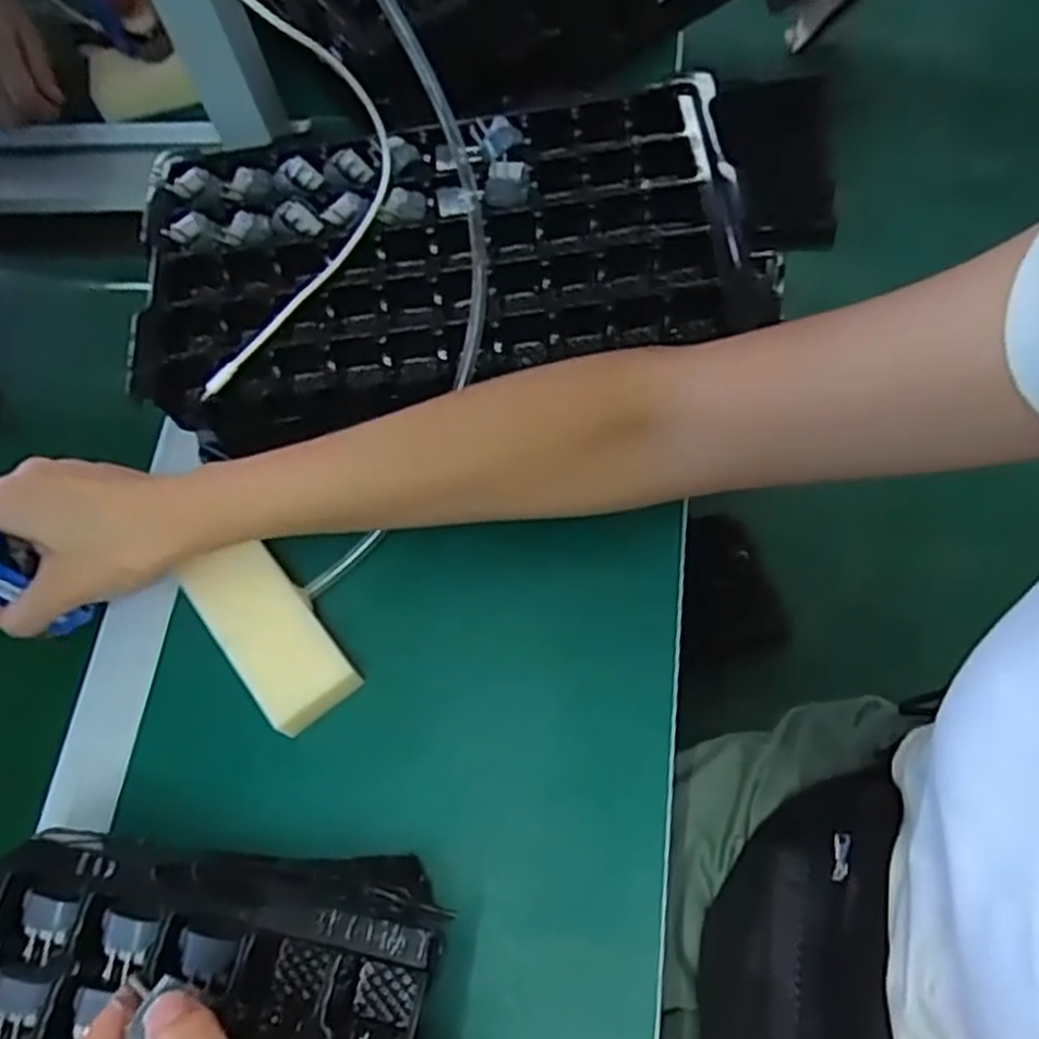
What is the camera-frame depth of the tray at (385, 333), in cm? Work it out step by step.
Edges: (132, 341), (794, 240)
Real size across the line of sight ≈ 41.2 cm
Apparent size = √((794 - 132)² + (341 - 240)²) = 670 px
Focal length ≈ 810 px
Depth = focal length · real size / apparent size = 810 · 41.2 / 670 = 49.8 cm
